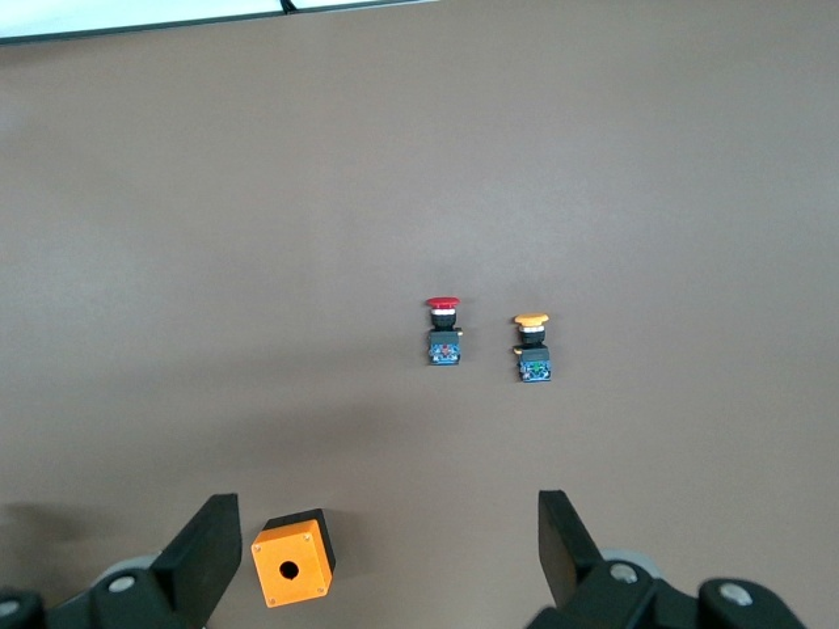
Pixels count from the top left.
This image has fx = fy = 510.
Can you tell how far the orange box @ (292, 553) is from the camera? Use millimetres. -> 573
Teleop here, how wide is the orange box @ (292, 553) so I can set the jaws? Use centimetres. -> 8.7
